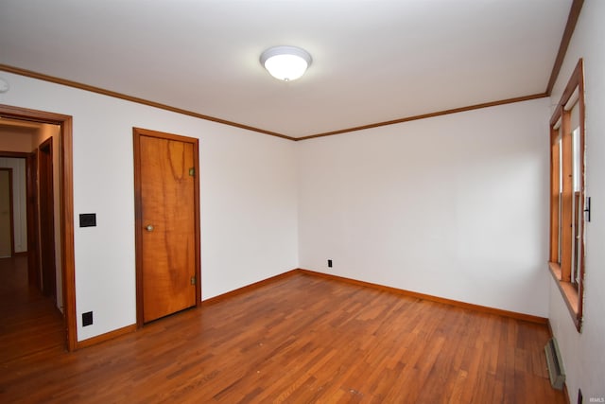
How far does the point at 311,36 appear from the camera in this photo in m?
1.75

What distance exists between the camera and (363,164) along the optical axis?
4137 millimetres

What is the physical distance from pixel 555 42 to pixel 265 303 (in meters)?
3.63

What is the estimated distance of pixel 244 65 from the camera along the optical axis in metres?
2.15

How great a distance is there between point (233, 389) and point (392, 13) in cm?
260

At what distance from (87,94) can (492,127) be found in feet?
13.5

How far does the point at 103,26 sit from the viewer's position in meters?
1.63

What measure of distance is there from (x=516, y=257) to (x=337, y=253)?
2.29m

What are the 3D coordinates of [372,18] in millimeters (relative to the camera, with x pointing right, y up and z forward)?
(397, 1035, 1585)

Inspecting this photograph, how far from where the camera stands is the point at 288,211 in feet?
15.8

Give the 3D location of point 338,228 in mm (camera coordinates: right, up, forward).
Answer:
(576, -419, 4445)

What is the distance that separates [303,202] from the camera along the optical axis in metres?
4.88

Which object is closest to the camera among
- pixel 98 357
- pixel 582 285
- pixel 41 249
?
pixel 582 285

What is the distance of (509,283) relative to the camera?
3055 millimetres

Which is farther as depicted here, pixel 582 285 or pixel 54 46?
pixel 54 46

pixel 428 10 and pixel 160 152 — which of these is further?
pixel 160 152

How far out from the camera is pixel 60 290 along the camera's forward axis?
3.22 meters

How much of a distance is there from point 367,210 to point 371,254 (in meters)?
0.65

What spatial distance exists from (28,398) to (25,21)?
2.39 meters

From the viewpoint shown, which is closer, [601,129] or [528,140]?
[601,129]

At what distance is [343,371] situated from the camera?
218 cm

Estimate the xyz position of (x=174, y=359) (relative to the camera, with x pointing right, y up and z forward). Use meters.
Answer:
(-1.08, -1.32, 2.37)

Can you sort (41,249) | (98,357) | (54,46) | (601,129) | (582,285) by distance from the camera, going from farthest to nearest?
(41,249), (98,357), (54,46), (582,285), (601,129)
